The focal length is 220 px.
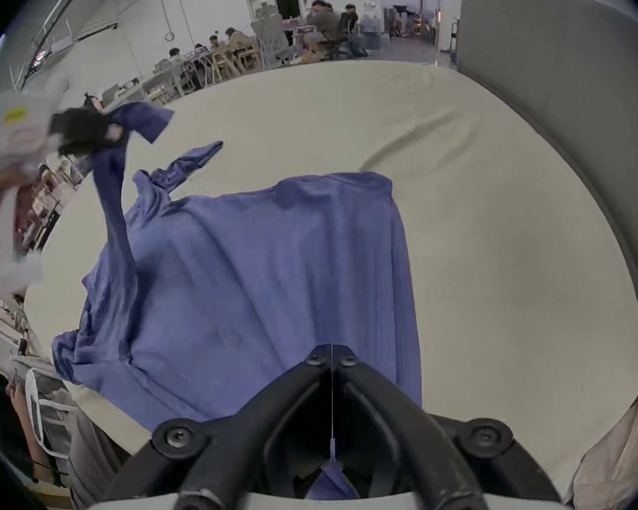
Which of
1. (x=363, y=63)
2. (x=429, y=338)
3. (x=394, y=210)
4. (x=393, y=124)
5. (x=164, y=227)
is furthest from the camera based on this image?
(x=363, y=63)

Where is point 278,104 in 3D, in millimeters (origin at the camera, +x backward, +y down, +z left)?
(-515, -415, 118)

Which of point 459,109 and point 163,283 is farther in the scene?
point 459,109

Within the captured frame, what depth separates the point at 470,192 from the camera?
10.16 inches

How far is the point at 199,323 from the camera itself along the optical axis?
0.215 meters

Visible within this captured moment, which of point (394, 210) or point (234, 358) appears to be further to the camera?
point (394, 210)

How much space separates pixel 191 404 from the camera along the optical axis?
6.55 inches

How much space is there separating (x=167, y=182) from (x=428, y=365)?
52.5 cm

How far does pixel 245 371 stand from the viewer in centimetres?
18.4

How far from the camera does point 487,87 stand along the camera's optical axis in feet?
1.720

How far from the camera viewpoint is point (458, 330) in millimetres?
173

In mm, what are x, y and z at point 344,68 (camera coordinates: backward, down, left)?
(-709, -786, -95)

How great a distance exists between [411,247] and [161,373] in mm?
316

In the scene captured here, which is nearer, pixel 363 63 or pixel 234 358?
pixel 234 358

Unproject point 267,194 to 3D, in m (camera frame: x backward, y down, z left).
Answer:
(-0.296, -0.084, 0.073)

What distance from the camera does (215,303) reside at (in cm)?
22.6

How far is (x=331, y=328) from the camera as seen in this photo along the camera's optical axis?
0.637ft

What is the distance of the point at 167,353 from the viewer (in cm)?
19.9

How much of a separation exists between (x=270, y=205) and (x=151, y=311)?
218 millimetres

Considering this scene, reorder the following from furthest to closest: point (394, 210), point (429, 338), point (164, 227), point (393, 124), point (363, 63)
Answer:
point (363, 63)
point (393, 124)
point (164, 227)
point (394, 210)
point (429, 338)

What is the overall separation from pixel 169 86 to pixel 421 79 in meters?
4.869

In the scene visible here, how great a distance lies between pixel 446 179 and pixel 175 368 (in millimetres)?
425

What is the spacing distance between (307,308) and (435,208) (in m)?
0.199
